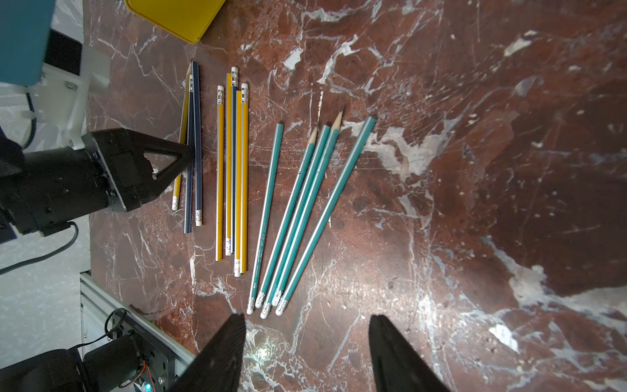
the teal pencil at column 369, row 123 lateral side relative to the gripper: right
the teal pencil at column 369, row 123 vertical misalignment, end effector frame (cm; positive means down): -6
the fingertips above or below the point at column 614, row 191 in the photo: below
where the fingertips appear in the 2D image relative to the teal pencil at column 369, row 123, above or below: below
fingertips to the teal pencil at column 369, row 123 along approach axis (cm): 11
